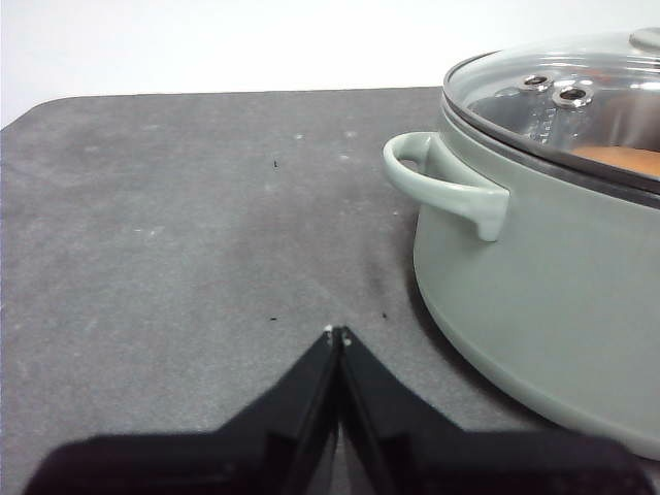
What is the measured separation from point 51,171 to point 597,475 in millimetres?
555

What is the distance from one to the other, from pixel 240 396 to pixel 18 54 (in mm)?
687

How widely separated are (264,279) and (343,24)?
19.77 inches

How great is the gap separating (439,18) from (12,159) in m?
0.590

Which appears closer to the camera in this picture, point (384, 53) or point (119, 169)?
point (119, 169)

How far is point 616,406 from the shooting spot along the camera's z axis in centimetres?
18.7

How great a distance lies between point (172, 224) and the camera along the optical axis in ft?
1.310

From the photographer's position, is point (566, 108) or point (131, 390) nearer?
point (131, 390)

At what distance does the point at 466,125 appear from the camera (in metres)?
0.210

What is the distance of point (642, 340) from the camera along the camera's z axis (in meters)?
0.170

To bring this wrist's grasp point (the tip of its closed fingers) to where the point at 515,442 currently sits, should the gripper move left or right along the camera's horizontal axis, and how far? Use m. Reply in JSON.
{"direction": "right", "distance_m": 0.021}

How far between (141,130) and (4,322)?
0.346 metres

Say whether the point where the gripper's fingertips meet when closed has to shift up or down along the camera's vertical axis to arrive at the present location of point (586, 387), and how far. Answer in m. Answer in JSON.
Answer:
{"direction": "down", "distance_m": 0.030}

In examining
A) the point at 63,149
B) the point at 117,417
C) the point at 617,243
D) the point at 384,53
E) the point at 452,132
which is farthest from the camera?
the point at 384,53

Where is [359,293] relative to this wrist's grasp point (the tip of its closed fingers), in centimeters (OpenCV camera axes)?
(1.5, 0.4, 19.1)

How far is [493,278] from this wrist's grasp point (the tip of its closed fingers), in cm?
10.2

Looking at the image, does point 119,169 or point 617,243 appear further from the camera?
point 119,169

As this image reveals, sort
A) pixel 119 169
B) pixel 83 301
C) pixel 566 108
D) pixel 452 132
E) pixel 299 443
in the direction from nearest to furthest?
pixel 299 443 < pixel 452 132 < pixel 566 108 < pixel 83 301 < pixel 119 169

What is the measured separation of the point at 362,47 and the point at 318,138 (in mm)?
238

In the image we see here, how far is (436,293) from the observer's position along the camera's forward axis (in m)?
0.254

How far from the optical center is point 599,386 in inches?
7.39

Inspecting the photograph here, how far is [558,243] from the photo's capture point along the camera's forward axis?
0.584 ft

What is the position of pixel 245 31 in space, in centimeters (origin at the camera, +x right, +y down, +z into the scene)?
(-13.4, -31.6, 68.4)

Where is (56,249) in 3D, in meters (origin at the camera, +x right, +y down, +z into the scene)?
(-0.221, 0.001, 0.370)

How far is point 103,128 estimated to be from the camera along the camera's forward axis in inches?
23.43

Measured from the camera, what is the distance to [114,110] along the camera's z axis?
650mm

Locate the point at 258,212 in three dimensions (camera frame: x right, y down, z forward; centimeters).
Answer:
(-7.1, -3.1, 41.5)
